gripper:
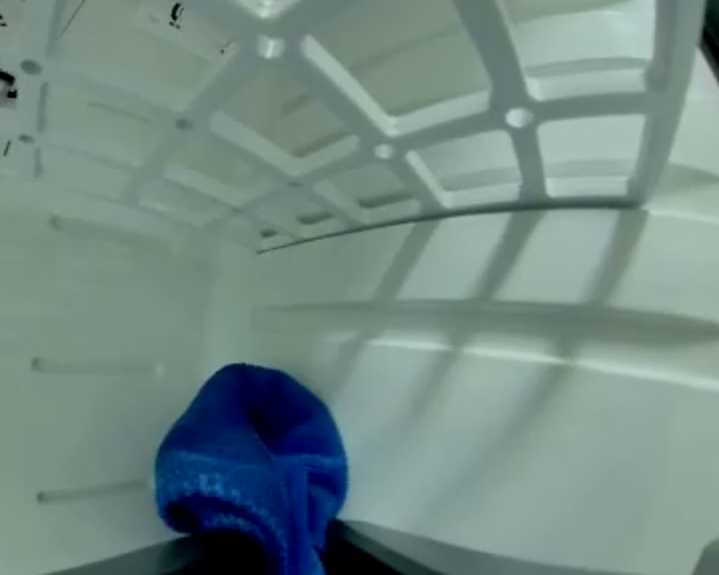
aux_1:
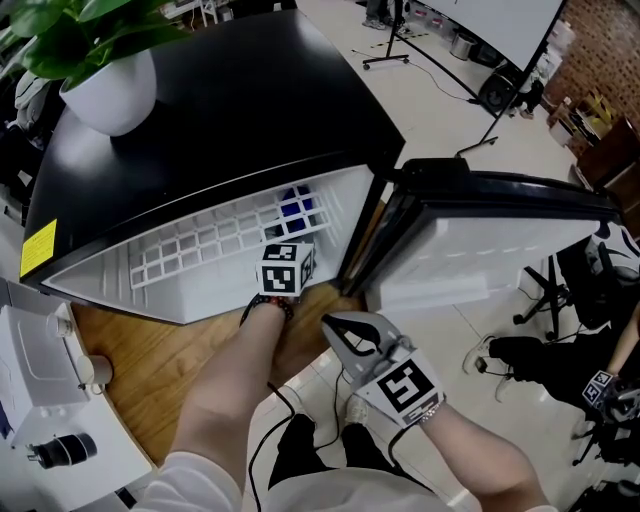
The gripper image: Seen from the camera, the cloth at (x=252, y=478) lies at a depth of 2.8 inches.
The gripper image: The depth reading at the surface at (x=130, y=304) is 4.4 inches.
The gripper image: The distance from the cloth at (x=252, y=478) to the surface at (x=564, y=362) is 3.6 inches.
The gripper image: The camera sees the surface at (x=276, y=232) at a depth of 5.7 inches.
